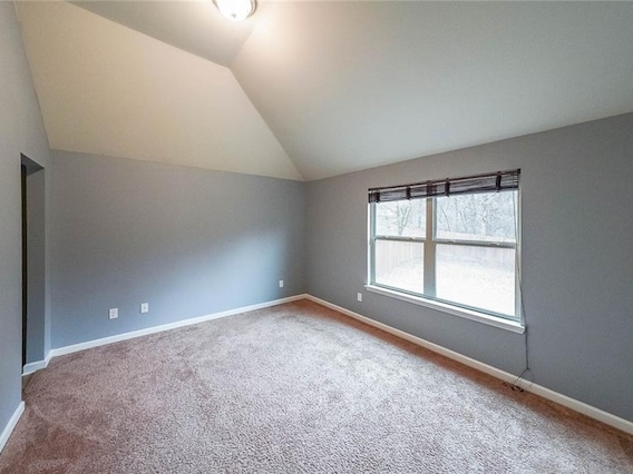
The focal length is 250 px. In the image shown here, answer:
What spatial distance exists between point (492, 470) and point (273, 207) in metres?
3.69

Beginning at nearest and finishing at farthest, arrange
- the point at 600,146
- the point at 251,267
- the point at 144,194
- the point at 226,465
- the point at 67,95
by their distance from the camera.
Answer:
1. the point at 226,465
2. the point at 600,146
3. the point at 67,95
4. the point at 144,194
5. the point at 251,267

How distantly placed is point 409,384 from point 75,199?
3.82m

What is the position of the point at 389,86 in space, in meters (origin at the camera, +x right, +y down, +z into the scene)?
(0.63, -1.31, 2.21)

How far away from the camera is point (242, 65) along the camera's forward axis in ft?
8.15

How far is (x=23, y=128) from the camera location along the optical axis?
5.99 ft

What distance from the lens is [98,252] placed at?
2.74 m

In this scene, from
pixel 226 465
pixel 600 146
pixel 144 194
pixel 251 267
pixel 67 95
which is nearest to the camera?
pixel 226 465

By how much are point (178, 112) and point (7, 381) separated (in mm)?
2652

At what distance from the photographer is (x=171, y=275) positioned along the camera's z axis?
3212 millimetres

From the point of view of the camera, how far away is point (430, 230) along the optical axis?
292 centimetres

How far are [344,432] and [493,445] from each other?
91 cm

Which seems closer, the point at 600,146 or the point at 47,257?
the point at 600,146

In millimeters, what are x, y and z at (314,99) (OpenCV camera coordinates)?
(-25, -1459, 2655)

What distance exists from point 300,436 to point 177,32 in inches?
127

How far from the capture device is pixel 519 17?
150 centimetres

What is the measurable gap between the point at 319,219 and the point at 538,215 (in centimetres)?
281

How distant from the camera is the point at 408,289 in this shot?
317cm

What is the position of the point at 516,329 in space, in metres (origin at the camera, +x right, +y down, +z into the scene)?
(1.70, 0.79, 2.20)

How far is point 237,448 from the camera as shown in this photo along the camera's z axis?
4.93 ft

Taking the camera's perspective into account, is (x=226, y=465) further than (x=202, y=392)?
No

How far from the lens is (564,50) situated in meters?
1.58

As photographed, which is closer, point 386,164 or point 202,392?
point 202,392
